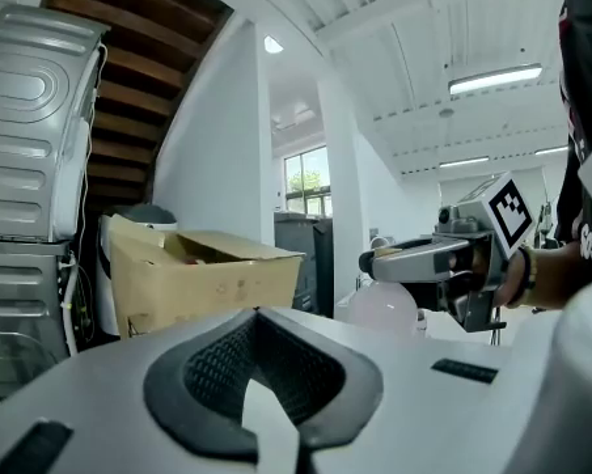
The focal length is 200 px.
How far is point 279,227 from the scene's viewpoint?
120.3cm

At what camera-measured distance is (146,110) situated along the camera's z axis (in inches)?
43.67

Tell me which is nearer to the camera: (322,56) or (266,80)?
(266,80)

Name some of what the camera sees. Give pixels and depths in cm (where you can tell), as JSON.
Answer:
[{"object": "pale bottle", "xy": [385, 305]}, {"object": "box", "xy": [202, 276], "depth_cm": 43.1}]

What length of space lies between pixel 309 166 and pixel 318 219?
151.35 inches

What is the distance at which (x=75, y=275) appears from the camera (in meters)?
0.394

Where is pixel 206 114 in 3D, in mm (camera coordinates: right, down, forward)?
(-651, -938, 1222)

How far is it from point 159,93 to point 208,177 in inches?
37.51

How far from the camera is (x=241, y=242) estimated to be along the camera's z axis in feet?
2.661

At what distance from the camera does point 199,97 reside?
130.3 centimetres

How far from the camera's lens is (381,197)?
6.149 meters

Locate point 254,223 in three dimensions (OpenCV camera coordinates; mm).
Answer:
(-200, -66, 950)

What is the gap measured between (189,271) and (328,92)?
1930mm

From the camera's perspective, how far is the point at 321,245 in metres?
1.808

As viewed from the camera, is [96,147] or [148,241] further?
[96,147]

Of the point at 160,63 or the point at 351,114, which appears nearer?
the point at 160,63

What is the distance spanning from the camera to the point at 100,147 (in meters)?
1.069

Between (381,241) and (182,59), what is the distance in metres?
2.636
